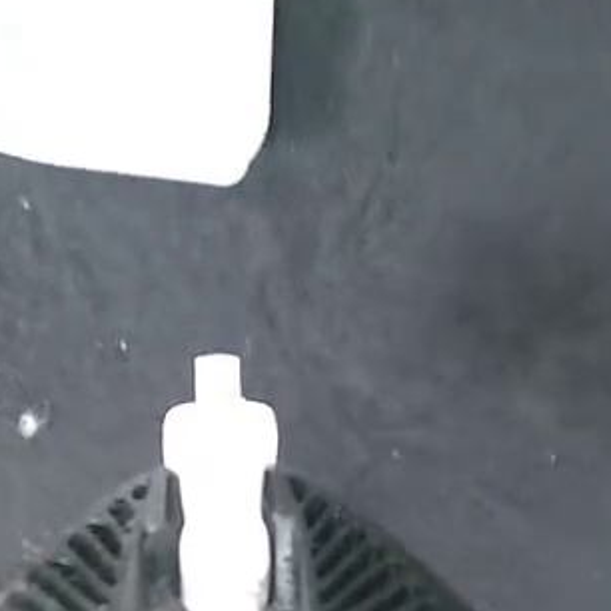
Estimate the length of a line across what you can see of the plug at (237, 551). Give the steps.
Real size ~ 1.3 cm
Opposite edges: (178, 551), (270, 551)
Size in the image = 270 - 178 = 92 px
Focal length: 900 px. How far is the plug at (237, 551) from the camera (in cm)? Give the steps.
Distance from the camera = focal length * real size / size in the image = 900 * 1.3 / 92 = 12.7 cm
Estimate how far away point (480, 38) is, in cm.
14.0
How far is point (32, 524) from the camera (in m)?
0.22
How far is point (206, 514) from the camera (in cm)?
12.7
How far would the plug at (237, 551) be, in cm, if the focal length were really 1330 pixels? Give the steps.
Distance from the camera = focal length * real size / size in the image = 1330 * 1.3 / 92 = 18.8 cm
